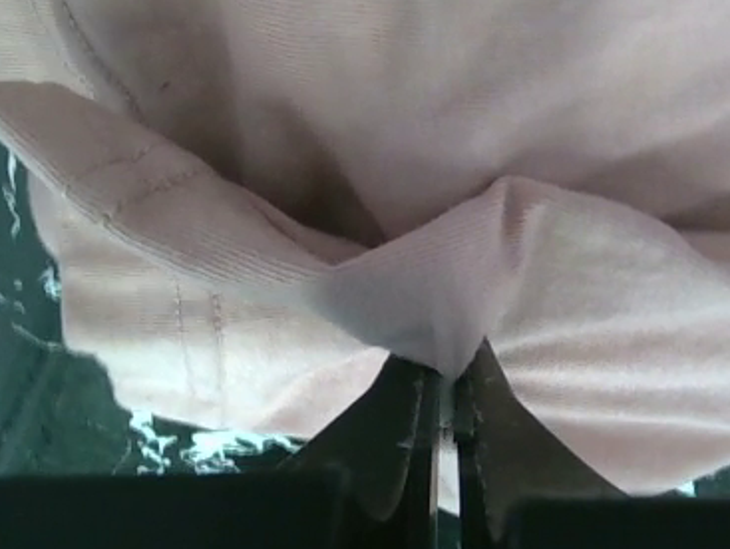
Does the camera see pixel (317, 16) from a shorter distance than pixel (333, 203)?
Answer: Yes
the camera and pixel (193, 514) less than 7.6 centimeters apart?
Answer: Yes
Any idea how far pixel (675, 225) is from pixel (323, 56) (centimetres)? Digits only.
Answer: 6.1
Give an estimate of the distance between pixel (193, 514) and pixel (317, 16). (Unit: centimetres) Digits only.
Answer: 8.1
